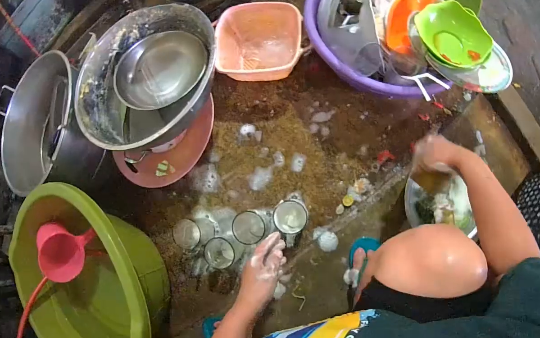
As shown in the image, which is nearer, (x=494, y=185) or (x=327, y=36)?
(x=494, y=185)

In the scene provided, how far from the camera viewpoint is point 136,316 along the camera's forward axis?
16.38 inches

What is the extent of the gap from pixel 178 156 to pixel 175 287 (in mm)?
406

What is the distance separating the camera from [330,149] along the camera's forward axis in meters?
0.696

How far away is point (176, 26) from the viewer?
0.619 metres

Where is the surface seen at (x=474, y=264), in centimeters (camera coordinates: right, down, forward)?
(22.2, 11.1, 23.3)

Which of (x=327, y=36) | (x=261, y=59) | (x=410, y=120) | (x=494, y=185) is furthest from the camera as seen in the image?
(x=261, y=59)

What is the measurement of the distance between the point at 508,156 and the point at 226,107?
2.768 ft

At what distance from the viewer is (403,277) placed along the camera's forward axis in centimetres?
27.0

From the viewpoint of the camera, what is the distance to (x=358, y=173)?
676mm

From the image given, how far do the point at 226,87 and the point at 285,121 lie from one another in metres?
0.194

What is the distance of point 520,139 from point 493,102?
0.488 feet

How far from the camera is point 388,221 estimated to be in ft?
2.037

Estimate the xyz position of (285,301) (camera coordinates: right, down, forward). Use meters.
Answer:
(0.030, 0.326, 0.627)

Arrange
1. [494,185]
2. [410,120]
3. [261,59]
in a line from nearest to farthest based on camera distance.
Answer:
1. [494,185]
2. [410,120]
3. [261,59]

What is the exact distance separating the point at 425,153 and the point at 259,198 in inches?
16.45

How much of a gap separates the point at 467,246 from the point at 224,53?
0.680 m

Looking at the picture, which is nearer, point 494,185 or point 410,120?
point 494,185

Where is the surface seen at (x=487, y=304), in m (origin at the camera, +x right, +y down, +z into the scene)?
(0.228, 0.154, 0.203)

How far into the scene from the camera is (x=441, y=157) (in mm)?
397

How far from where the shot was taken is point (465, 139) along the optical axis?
628 millimetres

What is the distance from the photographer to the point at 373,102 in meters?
0.690
